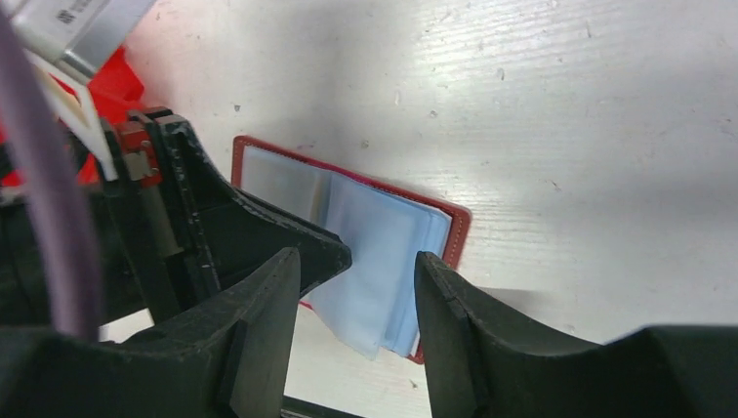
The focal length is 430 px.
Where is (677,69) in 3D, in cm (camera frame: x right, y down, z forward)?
(12.4, -5.6, 17.0)

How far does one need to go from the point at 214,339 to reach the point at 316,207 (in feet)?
0.647

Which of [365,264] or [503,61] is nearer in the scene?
[503,61]

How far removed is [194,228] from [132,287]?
0.032 meters

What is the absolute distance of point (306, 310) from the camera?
29.9 cm

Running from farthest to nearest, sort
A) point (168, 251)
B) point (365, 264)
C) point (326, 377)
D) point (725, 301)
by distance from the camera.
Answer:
point (326, 377), point (365, 264), point (725, 301), point (168, 251)

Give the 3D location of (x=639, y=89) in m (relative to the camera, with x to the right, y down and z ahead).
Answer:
(0.114, -0.050, 0.177)

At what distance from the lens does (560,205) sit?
0.669 ft

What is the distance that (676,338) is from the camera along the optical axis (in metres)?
0.034

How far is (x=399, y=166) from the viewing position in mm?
236

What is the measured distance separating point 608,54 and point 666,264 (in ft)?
0.318

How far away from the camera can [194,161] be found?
15.9cm

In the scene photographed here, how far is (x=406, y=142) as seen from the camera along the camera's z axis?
0.753 ft

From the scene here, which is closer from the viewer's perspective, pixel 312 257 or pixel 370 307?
pixel 312 257

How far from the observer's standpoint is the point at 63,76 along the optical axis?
0.124 metres

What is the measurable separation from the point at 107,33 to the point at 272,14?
0.134 m

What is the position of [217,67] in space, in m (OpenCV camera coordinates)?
(-0.099, -0.092, 0.272)

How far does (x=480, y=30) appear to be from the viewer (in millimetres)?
198

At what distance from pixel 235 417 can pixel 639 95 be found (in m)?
0.192

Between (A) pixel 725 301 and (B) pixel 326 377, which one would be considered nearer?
(A) pixel 725 301

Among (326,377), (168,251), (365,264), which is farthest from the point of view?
(326,377)

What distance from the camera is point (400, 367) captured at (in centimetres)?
27.6
